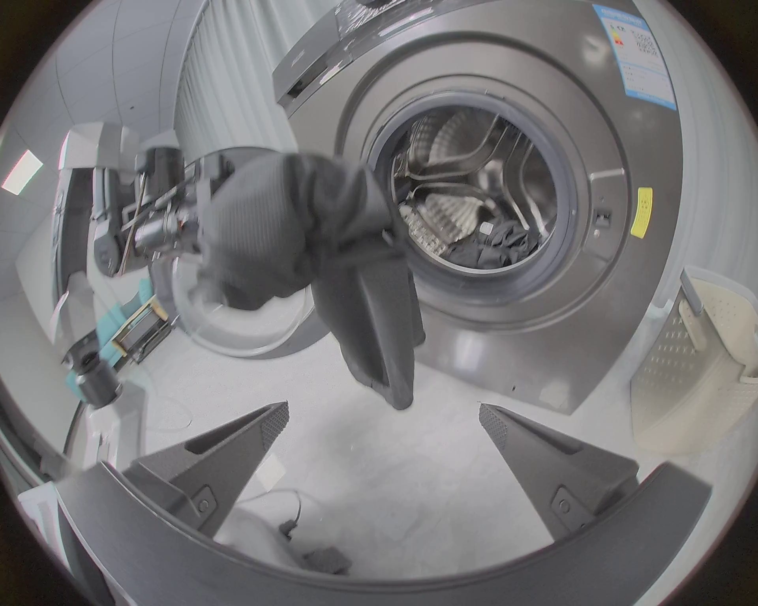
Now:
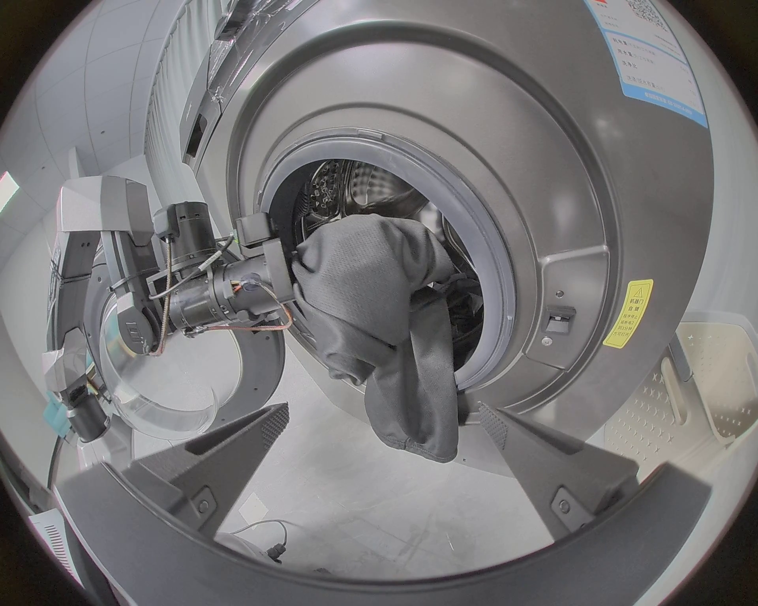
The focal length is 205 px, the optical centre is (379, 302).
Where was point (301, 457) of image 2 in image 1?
[348, 399]
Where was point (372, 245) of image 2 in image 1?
moved
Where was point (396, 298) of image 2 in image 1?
moved
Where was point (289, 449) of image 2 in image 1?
[336, 394]
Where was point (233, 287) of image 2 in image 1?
moved
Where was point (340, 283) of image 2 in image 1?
moved
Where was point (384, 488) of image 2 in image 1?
[434, 425]
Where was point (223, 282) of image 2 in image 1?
moved
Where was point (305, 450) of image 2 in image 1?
[353, 393]
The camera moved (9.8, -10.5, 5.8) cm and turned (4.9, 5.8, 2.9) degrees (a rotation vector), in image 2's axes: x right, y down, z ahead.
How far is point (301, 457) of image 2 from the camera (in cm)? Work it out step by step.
Same point in image 1: (348, 399)
Lens distortion: too large to triangulate
Depth by eye ≈ 50.5 cm
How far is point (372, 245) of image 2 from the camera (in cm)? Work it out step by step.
Same point in image 1: it moved, so can't triangulate
Depth by eye ≈ 14.3 cm
